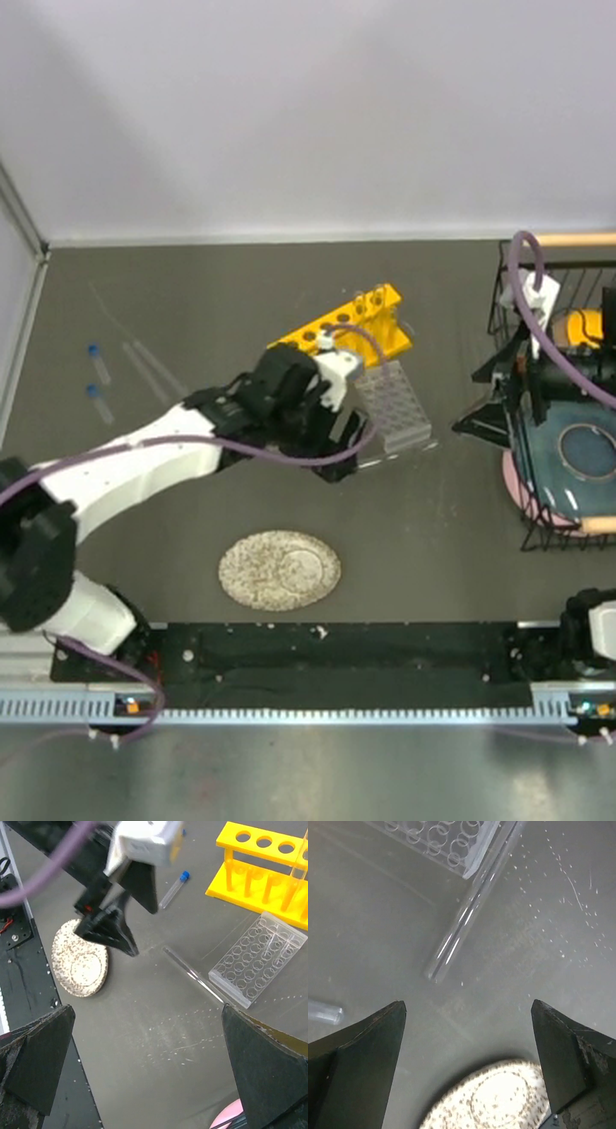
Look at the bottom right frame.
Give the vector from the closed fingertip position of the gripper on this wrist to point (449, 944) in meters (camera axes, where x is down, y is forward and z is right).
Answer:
(-0.048, 0.086, -0.015)

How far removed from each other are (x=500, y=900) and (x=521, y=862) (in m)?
0.041

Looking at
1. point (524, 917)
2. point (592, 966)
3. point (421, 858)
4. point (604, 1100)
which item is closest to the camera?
point (604, 1100)

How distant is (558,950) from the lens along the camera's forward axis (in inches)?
10.25

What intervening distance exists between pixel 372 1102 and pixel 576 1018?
0.243m

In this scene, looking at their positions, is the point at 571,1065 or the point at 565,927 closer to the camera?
the point at 571,1065

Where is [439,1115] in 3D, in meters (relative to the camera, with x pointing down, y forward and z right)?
(0.143, 0.254, -0.023)

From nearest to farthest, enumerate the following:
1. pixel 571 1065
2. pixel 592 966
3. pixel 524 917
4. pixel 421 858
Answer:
pixel 571 1065 < pixel 421 858 < pixel 524 917 < pixel 592 966

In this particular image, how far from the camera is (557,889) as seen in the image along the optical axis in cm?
24.9

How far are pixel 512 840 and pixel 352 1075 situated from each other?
233mm

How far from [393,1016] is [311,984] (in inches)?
5.12

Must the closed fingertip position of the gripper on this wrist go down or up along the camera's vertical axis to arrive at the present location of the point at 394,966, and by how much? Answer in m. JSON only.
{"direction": "up", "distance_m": 0.027}

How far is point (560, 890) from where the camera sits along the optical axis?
25.0cm

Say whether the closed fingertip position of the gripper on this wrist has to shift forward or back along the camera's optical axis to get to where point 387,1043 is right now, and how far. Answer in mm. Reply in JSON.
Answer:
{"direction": "back", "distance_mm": 31}

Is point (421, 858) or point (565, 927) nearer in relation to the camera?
point (421, 858)

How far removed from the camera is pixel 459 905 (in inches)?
9.09

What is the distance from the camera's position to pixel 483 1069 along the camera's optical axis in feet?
0.832

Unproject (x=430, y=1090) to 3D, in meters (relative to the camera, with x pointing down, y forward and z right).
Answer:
(0.118, 0.255, -0.032)

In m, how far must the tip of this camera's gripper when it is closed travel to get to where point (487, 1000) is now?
0.106

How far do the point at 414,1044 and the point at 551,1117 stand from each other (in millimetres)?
190

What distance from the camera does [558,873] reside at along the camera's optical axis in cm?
24.6

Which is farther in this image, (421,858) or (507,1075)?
(507,1075)

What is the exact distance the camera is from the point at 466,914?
234 mm

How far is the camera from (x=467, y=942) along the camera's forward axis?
238mm

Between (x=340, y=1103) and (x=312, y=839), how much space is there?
20.6 centimetres

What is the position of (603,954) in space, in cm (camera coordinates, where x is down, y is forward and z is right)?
(-2.2, 27.3, 15.7)

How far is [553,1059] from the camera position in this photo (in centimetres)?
10.9
